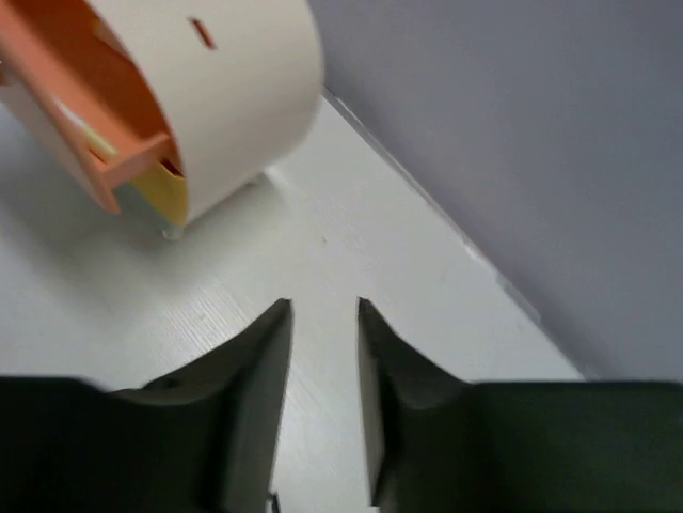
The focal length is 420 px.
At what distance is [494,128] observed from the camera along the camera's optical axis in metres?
0.513

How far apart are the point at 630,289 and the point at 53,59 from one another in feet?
2.091

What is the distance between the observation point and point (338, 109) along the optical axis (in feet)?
2.126

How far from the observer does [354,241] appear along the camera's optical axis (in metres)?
0.558

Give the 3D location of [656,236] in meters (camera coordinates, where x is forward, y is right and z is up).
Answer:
(0.454, 0.346, 0.029)

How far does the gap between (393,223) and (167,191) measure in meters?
0.330

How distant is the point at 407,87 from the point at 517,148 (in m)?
0.170

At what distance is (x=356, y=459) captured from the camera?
0.452 meters

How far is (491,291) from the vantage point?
0.605 metres

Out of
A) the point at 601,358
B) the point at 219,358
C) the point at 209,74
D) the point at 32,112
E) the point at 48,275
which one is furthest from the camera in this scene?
the point at 601,358

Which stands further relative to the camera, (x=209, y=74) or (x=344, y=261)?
(x=344, y=261)

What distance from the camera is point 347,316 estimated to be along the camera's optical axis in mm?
513

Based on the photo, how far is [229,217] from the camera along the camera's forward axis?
0.511 m

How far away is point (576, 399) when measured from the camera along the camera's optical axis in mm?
33

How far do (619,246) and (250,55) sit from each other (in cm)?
45.5

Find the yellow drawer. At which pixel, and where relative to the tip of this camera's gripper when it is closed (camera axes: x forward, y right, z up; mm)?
[171,187], offset (181, -129, 76)

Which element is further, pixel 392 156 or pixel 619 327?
pixel 392 156

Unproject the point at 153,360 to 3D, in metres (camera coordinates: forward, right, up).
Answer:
(0.422, -0.191, -0.099)
